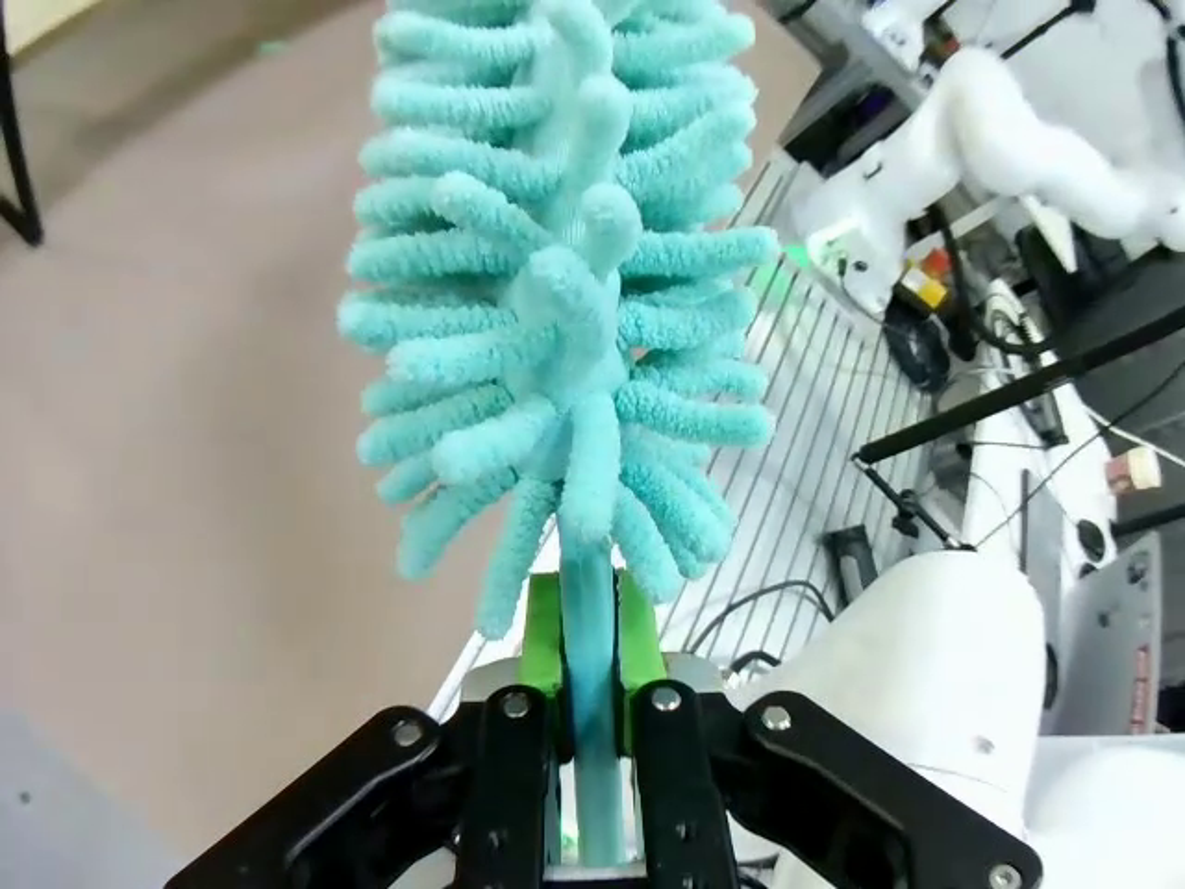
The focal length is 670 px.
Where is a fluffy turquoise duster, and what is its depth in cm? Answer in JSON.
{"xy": [552, 306], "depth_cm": 9.5}
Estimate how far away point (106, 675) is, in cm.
28.5
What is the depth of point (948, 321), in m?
1.011
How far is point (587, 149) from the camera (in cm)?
9.2
